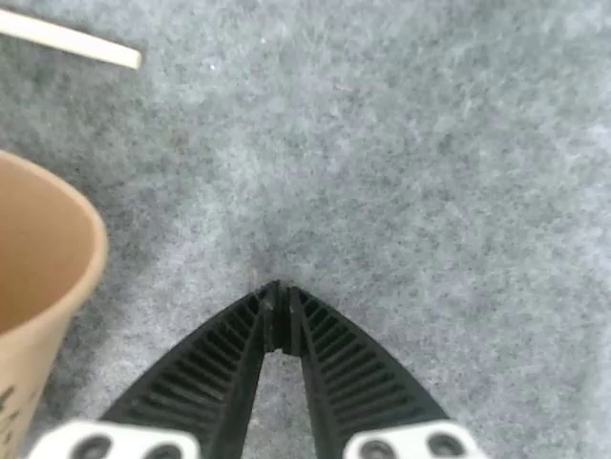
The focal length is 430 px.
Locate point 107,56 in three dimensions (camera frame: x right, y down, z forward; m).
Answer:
(-0.059, -0.049, 0.124)

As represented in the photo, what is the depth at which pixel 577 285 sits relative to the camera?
14.6 cm

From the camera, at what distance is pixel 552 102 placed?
0.428 ft

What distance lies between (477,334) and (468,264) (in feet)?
0.09

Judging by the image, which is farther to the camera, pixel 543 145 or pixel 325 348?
pixel 543 145

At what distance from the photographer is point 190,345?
10.1 cm

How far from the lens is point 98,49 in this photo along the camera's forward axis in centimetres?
12.3

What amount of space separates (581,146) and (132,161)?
5.50 inches

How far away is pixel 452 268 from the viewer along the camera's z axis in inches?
5.70

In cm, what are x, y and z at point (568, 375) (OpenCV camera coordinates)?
(9.2, 5.2, 15.6)

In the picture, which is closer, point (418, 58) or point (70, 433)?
point (70, 433)

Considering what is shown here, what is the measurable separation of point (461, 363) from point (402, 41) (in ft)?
0.36

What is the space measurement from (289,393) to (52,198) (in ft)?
0.32

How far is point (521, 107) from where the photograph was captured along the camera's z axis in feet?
0.43

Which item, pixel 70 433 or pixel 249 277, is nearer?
pixel 70 433

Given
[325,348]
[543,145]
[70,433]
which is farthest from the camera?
[543,145]

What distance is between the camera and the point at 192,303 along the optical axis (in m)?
0.15

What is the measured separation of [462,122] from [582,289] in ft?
0.23

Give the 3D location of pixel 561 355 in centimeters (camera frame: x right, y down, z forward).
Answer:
(8.8, 4.4, 15.4)

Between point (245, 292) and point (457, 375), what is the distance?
0.08 metres

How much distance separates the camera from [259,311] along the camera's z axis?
0.398 feet

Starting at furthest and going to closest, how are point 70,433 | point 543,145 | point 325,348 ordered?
point 543,145 > point 325,348 > point 70,433

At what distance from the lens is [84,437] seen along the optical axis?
7.2 cm
